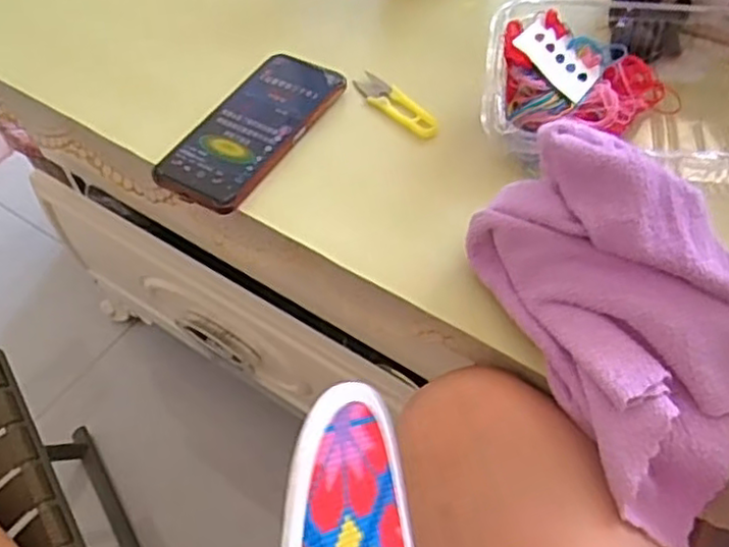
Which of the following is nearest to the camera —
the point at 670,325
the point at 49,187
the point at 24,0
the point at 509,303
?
the point at 670,325

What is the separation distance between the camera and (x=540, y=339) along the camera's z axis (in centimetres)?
40.6

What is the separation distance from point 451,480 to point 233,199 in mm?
246

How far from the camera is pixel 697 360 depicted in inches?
14.86

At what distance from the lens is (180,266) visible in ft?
2.395

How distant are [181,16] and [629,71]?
1.352 feet

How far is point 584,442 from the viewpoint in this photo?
38.6cm

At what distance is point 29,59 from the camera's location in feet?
2.068

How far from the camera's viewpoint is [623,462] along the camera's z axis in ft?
1.207

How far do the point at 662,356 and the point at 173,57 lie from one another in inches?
18.84

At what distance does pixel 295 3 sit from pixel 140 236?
0.291 m

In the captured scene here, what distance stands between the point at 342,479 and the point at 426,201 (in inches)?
11.28

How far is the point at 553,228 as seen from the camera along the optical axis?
1.340ft

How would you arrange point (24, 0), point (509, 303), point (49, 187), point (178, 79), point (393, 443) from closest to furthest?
point (393, 443) < point (509, 303) < point (178, 79) < point (24, 0) < point (49, 187)

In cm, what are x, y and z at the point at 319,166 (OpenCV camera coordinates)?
(-3.4, -8.1, 52.8)

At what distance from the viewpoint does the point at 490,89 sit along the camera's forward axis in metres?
0.472

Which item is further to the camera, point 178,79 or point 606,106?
point 178,79

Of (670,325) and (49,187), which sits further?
(49,187)

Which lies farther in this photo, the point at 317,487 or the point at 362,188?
the point at 362,188

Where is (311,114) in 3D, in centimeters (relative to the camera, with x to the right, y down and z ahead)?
(-4.2, -12.6, 54.9)

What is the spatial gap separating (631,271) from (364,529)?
0.727ft

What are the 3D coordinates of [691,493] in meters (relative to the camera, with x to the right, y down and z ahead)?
(0.180, 0.121, 0.386)

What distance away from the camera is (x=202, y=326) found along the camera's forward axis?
2.453 feet
